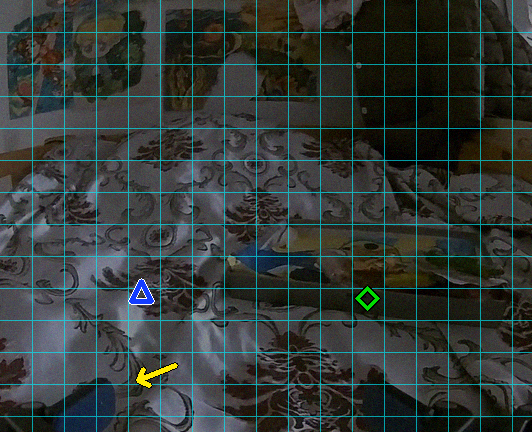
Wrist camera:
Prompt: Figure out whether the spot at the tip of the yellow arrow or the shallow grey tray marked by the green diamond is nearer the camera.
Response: the spot at the tip of the yellow arrow

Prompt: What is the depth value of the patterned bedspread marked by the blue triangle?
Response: 0.431 meters

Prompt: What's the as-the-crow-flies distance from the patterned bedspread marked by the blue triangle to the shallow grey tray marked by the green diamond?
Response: 0.262 meters

